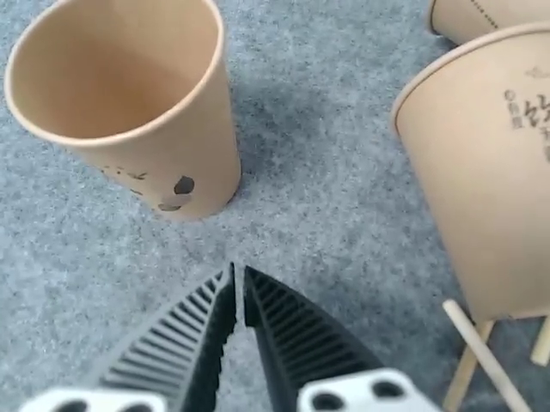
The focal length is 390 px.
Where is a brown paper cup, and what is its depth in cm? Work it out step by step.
Pixel: (473, 115)
Edges: (471, 42), (471, 310)
Span in the image = 310 − 42 = 268 px
True span ≈ 8.1 cm
Distance from the camera = focal length × true span ÷ span in the image = 390 × 8.1 ÷ 268 = 11.8 cm
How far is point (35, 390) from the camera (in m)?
0.15
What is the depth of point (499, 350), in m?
0.14
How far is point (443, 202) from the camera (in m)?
0.13
